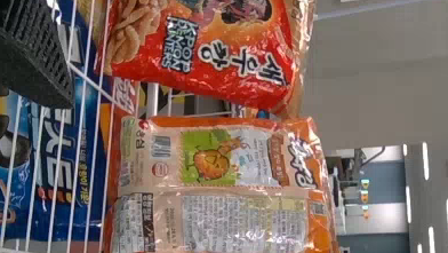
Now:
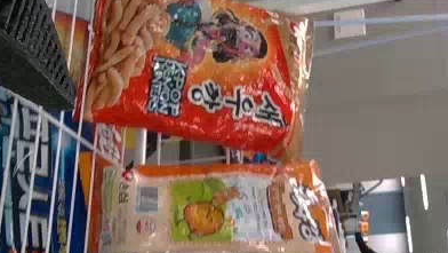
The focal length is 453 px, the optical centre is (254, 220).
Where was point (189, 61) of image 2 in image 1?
[199, 21]
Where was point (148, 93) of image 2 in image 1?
[162, 50]
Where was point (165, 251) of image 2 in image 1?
[176, 191]
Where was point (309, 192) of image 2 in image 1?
[305, 146]
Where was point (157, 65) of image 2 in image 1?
[170, 25]
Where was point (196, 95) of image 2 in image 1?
[205, 53]
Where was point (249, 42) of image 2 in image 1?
[255, 5]
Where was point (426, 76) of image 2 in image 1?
[430, 43]
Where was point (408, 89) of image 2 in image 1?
[411, 56]
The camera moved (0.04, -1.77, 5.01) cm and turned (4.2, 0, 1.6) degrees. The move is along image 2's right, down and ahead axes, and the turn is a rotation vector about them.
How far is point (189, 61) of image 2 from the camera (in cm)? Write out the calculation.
In image 1: (199, 21)
Lens distortion: small
Without the rotation = (199, 21) rotated by (-4.2, 0, -1.6) degrees = (196, 61)
Shift in x = 196 - 189 = 7 px, too small to triangulate
Estimated depth: about 40.6 cm
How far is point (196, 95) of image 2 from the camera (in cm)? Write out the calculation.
In image 1: (205, 53)
Lens distortion: small
Without the rotation = (205, 53) rotated by (-4.2, 0, -1.6) degrees = (202, 91)
Shift in x = 202 - 196 = 6 px, too small to triangulate
Estimated depth: about 40.6 cm
